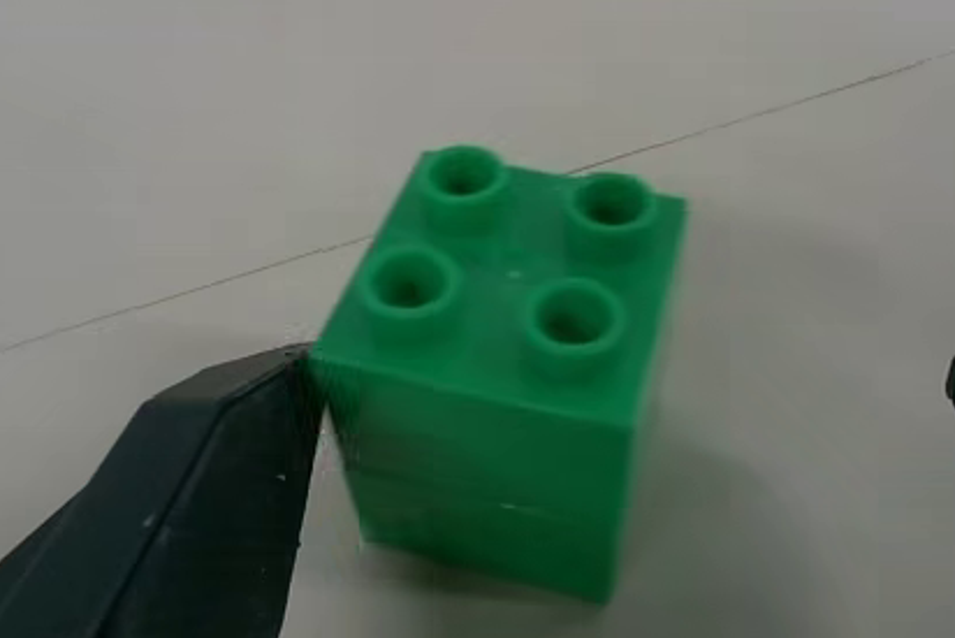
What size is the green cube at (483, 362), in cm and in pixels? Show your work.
Real size ≈ 5.0 cm
Endpoints: (444, 561), (522, 168)
Size in pixels = √((522 - 444)² + (561 - 168)²) = 401 px
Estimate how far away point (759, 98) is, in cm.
18.4
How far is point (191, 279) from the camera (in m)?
0.15
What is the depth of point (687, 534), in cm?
11.8
